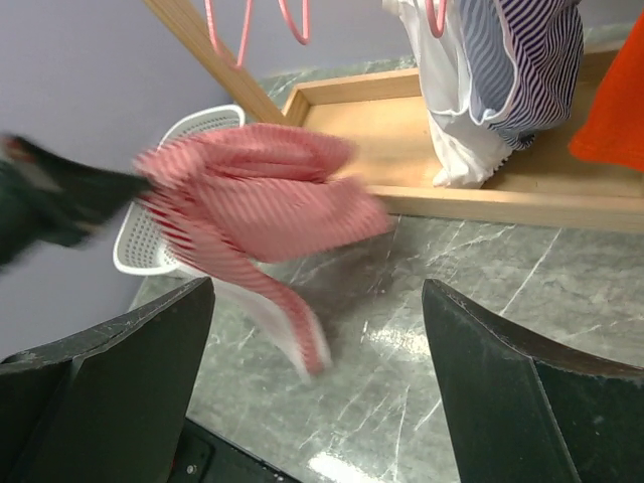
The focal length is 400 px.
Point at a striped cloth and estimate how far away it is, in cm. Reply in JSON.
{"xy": [243, 195], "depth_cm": 41.4}
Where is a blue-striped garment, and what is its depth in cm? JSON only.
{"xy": [521, 101], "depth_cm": 30.6}
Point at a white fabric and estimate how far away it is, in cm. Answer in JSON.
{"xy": [468, 141], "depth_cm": 37.7}
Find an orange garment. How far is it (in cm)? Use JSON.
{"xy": [611, 135], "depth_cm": 30.8}
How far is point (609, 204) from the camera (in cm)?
40.4
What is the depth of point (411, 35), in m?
0.407
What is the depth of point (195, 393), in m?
0.612
